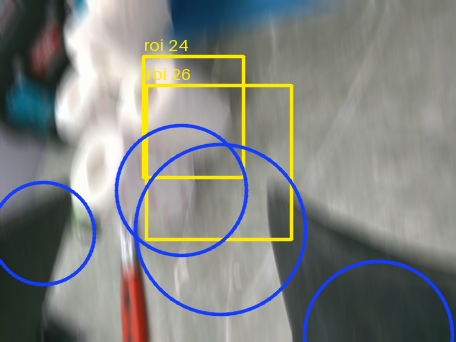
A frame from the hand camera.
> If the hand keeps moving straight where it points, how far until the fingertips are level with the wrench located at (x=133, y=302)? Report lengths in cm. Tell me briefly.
The wrench located at (x=133, y=302): 5.1 centimetres.
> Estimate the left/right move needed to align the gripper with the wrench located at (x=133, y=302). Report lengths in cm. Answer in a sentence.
That's 5.4 centimetres to the left.
